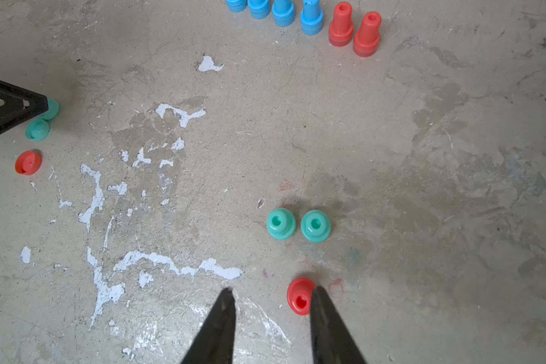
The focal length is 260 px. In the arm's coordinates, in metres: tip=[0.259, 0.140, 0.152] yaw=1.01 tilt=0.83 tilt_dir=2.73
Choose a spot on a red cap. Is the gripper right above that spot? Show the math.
Red cap: pixel (367, 38)
Spot straight below the gripper: (295, 278)
Gap right in the picture ≈ 0.079 m
Gap up in the picture ≈ 0.210 m
Picture right, in the arm's axes = (cos(yaw), sin(yaw)) = (cos(1.01), sin(1.01)) = (0.532, 0.847)
Picture up, in the arm's axes = (-sin(yaw), cos(yaw)) = (-0.847, 0.532)
Move = gap right * picture right + gap up * picture up = 0.079 * (0.532, 0.847) + 0.210 * (-0.847, 0.532) = (-0.136, 0.179) m
New position = tip + move = (0.259, 0.140) + (-0.136, 0.179) = (0.123, 0.319) m
Distance to move = sqrt((-0.136)^2 + 0.179^2) = 0.225 m
Lined up (within 0.02 m)? 0.225 >= 0.02, so no
